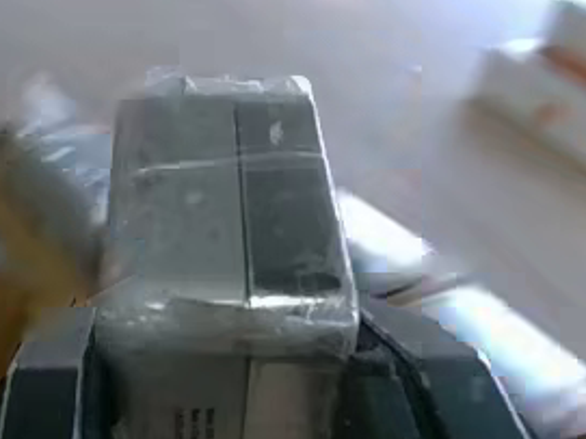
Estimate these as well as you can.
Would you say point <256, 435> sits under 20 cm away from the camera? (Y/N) Y
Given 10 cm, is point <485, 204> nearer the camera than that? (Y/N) N
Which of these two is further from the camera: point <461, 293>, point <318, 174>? point <461, 293>
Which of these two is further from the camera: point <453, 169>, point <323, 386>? point <453, 169>
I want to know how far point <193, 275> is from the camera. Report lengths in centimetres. about 8.5 cm
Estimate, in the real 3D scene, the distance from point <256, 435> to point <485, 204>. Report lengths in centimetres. about 27.5 cm
